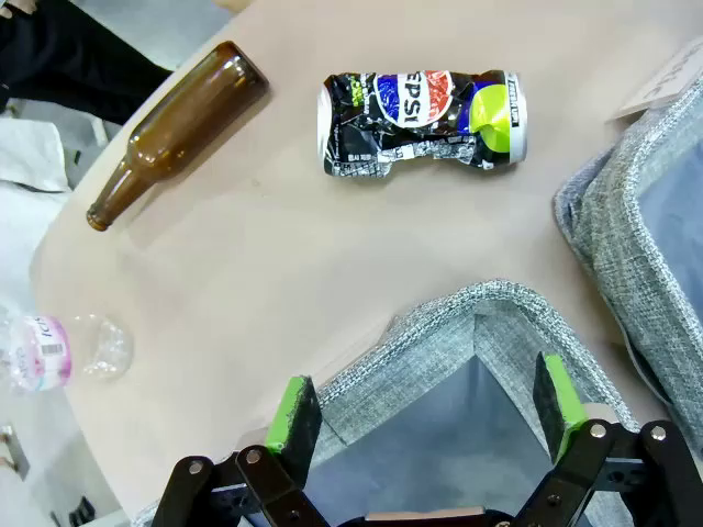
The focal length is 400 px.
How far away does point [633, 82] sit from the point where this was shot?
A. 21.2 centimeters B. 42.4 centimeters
A
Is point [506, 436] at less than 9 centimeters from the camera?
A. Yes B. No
B
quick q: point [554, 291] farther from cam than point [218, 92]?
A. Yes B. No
B
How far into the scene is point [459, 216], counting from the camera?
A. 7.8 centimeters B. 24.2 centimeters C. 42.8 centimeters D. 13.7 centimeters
B
